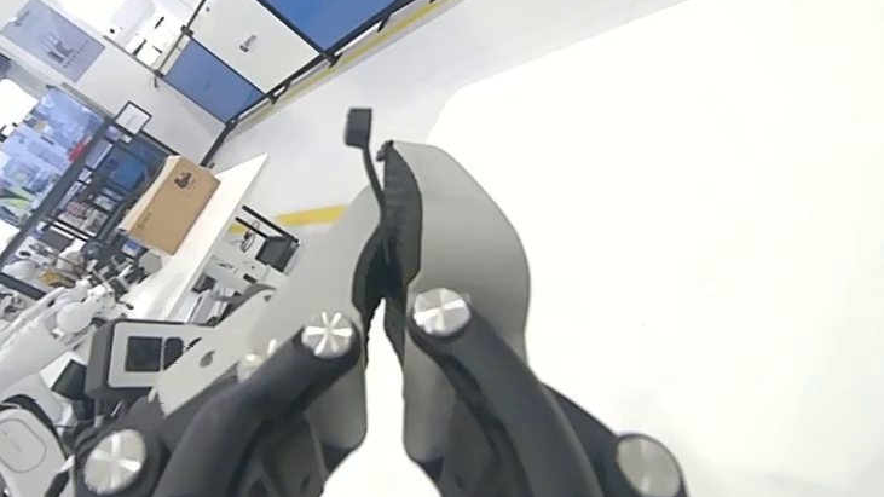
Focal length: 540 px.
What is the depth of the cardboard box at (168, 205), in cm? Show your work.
True size: about 31.0 cm
Edges: (143, 245), (196, 165)
Apparent size = sqrt((196 - 143)^2 + (245 - 165)^2) = 96 px
Distance = focal length * true size / apparent size = 540 * 31.0 / 96 = 174.4 cm
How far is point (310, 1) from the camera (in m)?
3.640
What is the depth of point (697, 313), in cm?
31.5
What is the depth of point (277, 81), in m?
4.609
